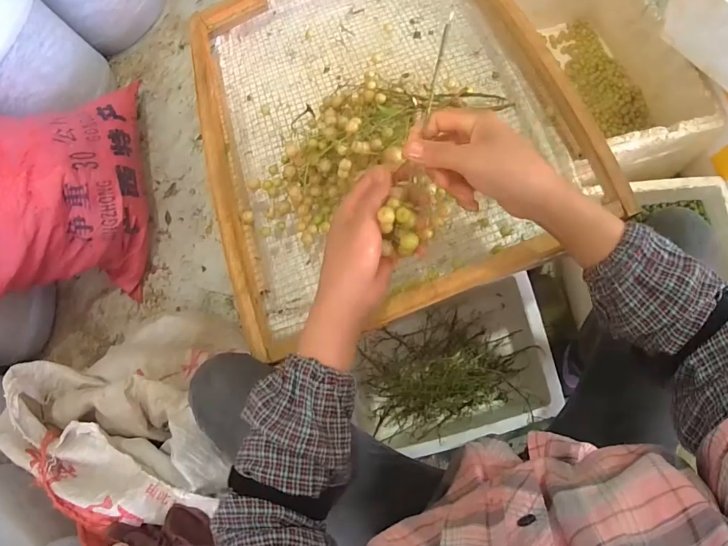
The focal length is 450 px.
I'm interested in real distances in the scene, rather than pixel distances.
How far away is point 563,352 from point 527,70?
458mm

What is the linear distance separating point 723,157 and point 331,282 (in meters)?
0.796

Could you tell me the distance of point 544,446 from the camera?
0.423 meters

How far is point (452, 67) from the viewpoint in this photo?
22.34 inches

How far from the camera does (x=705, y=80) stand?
0.588m

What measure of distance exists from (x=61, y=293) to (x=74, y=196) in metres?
0.485

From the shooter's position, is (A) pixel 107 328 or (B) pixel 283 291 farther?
(A) pixel 107 328

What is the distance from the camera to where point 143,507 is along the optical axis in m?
0.501

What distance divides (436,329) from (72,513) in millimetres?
704

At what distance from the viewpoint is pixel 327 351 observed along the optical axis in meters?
0.366

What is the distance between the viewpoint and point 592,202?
316 mm

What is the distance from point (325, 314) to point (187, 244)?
2.564 ft

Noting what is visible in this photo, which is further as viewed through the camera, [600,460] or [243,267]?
[243,267]

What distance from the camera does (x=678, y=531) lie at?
0.164 metres

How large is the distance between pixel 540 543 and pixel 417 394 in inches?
20.22

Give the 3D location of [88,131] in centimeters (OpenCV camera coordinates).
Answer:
(-61.5, -30.7, 82.6)

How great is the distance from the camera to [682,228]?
38.3cm

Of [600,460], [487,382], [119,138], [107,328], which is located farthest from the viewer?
[107,328]

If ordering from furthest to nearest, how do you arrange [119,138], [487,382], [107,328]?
[107,328] > [119,138] > [487,382]

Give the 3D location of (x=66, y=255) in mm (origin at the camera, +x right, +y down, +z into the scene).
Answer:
(-656, -34, 835)

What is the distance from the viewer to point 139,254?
0.979m

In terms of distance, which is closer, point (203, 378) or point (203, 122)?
point (203, 378)

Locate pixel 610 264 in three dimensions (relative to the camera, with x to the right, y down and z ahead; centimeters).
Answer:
(18.5, -0.5, 30.2)
